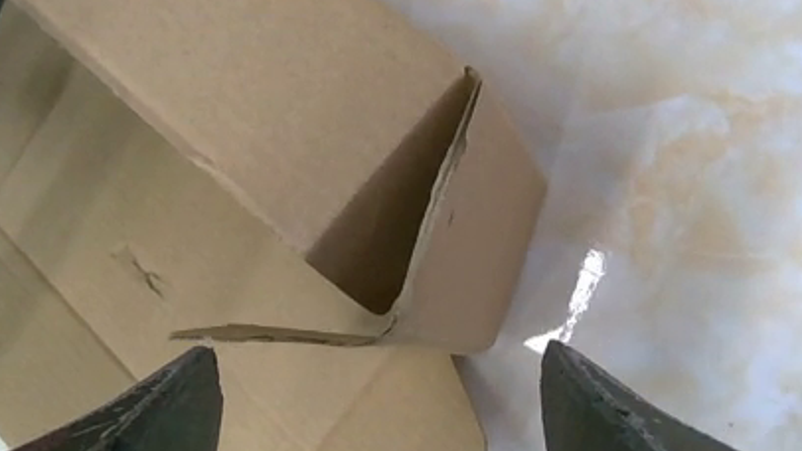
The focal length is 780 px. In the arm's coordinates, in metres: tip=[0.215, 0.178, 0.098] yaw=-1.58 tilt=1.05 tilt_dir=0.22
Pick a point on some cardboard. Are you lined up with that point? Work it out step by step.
Cardboard: at (346, 131)
Spot straight below the gripper: (492, 363)
Error right in the picture ≈ -0.004 m
Error up in the picture ≈ 0.044 m
Picture right, in the arm's axes = (cos(yaw), sin(yaw)) = (cos(-1.58), sin(-1.58)) = (-0.009, -1.000)
Picture up, in the arm's axes = (-sin(yaw), cos(yaw)) = (1.000, -0.009)
Move = error right × picture right + error up × picture up = -0.004 × (-0.009, -1.000) + 0.044 × (1.000, -0.009) = (0.044, 0.004) m
New position = tip + move = (0.215, 0.178) + (0.044, 0.004) = (0.259, 0.182) m
Distance to move = √(0.044² + 0.004²) = 0.044 m
Lined up (within 0.02 m)? 0.044 ≥ 0.02, so no
